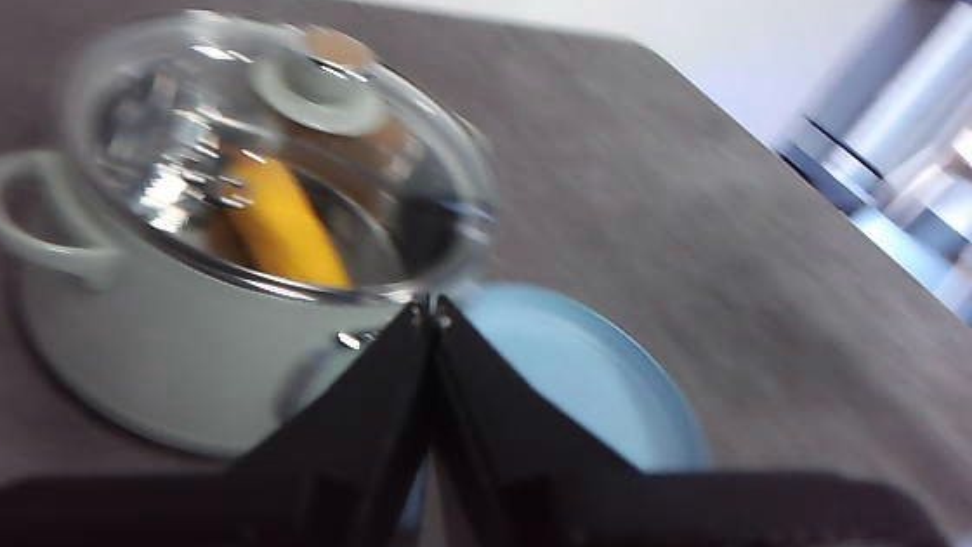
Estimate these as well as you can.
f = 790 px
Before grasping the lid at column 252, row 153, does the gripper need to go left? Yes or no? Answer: Yes
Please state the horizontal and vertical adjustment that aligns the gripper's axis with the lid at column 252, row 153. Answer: Left 112 mm, down 98 mm
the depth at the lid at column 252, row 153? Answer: About 500 mm
